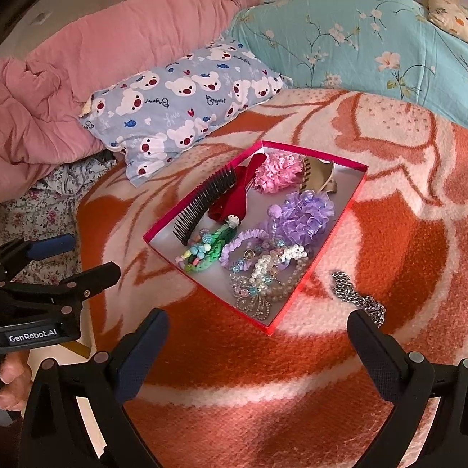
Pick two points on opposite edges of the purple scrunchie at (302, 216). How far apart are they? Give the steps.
Physical size ≈ 5.8 cm
Opposite edges: (282, 203), (324, 230)
Size in pixels = √((324 - 282)² + (230 - 203)²) = 50 px
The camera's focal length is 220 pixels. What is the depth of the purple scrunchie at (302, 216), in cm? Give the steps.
Depth = focal length · physical size / size in pixels = 220 · 5.8 / 50 = 25.5 cm
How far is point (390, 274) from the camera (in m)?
0.231
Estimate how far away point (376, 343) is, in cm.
7.6
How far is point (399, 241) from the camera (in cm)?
25.3
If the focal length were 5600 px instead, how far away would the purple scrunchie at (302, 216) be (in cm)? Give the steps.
Depth = focal length · physical size / size in pixels = 5600 · 5.8 / 50 = 649.6 cm
